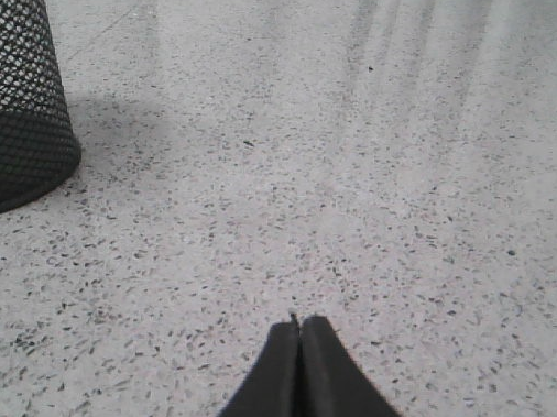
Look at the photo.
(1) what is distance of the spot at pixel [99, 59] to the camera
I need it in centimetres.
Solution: 33.3 cm
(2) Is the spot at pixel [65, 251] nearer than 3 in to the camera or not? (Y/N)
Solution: N
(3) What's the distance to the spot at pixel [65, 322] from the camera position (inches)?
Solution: 6.6 in
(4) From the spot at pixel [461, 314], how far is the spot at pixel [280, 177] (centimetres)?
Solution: 9.9 cm
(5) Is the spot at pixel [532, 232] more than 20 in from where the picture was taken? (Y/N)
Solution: N
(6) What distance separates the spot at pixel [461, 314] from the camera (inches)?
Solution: 7.0 in
